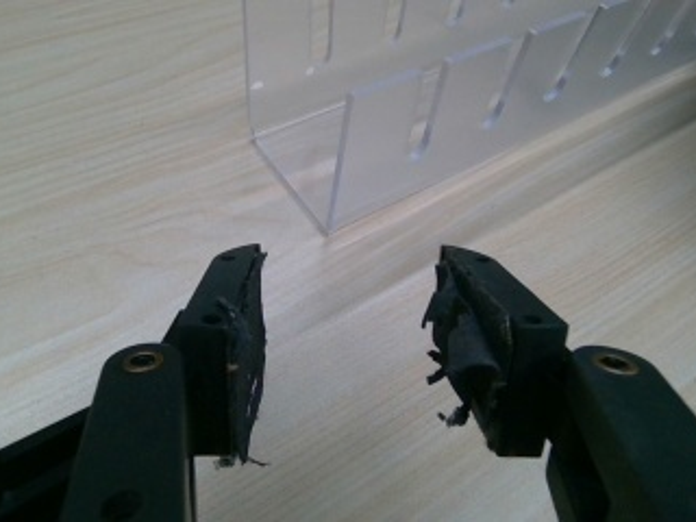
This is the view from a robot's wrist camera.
From this vantage point, how far off is the spot at pixel x=38, y=148?
It's about 19.8 cm away.
What's the range from the camera to the spot at pixel x=209, y=107?
Somewhere near 22.7 cm.
Check: the spot at pixel x=364, y=118 nearer than 10 cm to camera?
no
Say how much deeper the spot at pixel x=396, y=44 sits than the spot at pixel x=292, y=38.
Depth difference is 3.8 cm.
Find the distance between the spot at pixel x=579, y=264 and the camera.
I'd estimate 20.4 cm.
Please report the distance between the lens and the spot at pixel x=557, y=272.
About 20.0 cm.
The spot at pixel x=38, y=148 is how far from the spot at pixel x=364, y=118?
Somewhere around 15.2 cm.
How far from the spot at pixel x=396, y=44 is the spot at pixel x=557, y=272?
approx 12.7 cm
